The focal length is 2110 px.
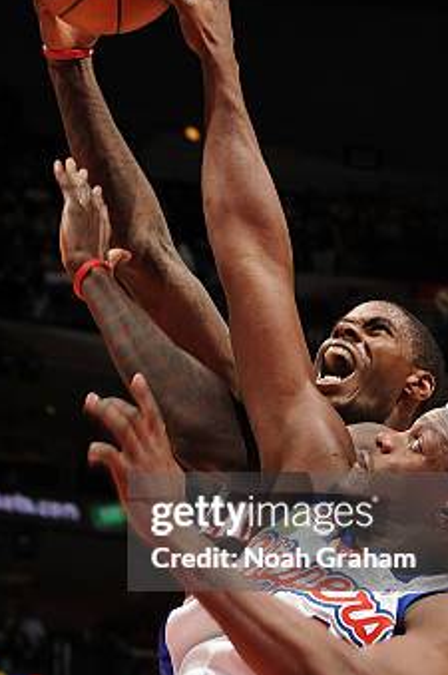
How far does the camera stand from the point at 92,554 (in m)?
19.9

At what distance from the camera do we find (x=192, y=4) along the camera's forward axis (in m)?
3.76

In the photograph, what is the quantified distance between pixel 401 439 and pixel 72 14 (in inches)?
41.4

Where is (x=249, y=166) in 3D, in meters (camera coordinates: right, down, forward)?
(0.04, -0.29, 3.63)

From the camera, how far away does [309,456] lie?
3.50 metres

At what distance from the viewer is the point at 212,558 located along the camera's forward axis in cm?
302

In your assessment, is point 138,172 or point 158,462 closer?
point 158,462

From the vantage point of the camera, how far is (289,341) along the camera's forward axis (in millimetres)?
3522

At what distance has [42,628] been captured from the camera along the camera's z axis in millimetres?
18228

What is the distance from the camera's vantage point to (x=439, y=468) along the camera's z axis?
3.67 metres

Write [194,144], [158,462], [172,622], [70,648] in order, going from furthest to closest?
[194,144] → [70,648] → [172,622] → [158,462]

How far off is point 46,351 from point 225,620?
623 inches

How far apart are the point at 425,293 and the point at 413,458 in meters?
15.7

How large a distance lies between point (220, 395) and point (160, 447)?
80 cm

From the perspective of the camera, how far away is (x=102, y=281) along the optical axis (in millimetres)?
3646

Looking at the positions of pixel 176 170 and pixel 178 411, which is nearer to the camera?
pixel 178 411

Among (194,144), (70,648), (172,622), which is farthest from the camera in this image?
(194,144)

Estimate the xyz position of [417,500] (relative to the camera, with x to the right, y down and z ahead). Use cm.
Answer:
(34, 29, 370)

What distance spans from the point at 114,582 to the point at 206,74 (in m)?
16.9

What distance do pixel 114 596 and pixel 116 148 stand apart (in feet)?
56.5

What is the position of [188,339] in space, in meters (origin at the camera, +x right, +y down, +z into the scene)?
(-0.07, 0.00, 3.93)

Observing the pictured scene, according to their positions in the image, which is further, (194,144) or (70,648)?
(194,144)

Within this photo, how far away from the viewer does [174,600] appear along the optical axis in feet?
64.8
